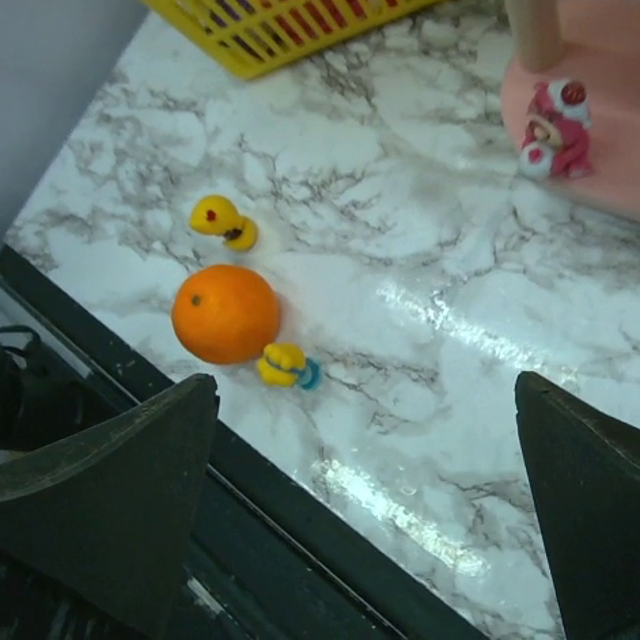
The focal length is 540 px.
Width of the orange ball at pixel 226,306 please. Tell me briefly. The orange ball at pixel 226,306 measures 7 cm across.
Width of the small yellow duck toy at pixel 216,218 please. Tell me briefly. The small yellow duck toy at pixel 216,218 measures 3 cm across.
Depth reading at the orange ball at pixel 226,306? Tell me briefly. The orange ball at pixel 226,306 lies at roughly 37 cm from the camera.
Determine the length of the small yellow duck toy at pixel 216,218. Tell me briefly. The length of the small yellow duck toy at pixel 216,218 is about 6 cm.
